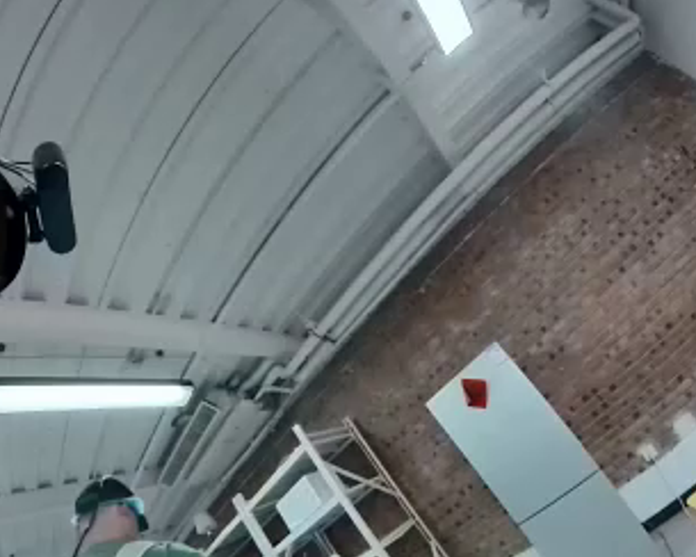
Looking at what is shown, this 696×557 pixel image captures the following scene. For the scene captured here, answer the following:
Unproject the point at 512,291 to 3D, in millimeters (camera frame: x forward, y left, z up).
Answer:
(2228, -1098, -37)

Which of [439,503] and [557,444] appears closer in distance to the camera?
[557,444]

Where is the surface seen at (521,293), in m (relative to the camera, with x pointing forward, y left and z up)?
(2.188, -1.148, -0.047)

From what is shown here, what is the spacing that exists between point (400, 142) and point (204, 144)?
1200mm

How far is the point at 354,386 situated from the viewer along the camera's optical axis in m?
2.713

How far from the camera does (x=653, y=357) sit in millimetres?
1597

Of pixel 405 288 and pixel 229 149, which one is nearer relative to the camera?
pixel 229 149

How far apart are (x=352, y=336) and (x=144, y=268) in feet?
5.274

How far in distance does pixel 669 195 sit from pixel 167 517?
6020 millimetres

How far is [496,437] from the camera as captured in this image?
1.487 metres

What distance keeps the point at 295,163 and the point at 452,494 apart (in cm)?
236.4

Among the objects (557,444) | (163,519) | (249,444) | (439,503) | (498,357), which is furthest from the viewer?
(163,519)

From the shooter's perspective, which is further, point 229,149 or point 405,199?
point 405,199

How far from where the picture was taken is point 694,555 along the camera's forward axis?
0.748 meters

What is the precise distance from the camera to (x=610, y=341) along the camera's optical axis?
5.836ft

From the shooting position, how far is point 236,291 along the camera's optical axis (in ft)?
7.584

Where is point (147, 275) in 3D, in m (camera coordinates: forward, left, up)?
(1.909, 1.118, 0.074)

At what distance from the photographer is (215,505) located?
3299 mm

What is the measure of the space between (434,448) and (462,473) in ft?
0.895

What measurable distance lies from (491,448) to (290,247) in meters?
1.766

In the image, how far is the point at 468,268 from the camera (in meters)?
2.451

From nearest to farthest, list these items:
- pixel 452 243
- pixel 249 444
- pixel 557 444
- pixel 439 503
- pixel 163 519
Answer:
1. pixel 557 444
2. pixel 439 503
3. pixel 452 243
4. pixel 249 444
5. pixel 163 519

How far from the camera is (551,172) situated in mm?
2314
